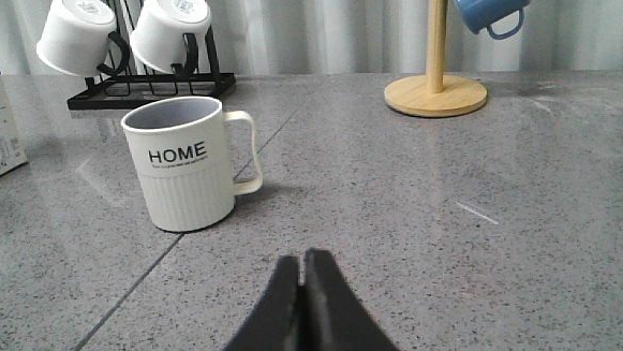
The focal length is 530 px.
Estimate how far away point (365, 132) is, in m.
0.61
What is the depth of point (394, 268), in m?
0.38
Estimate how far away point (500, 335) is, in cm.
31.3
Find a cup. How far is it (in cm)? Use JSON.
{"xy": [174, 134], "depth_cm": 40.8}
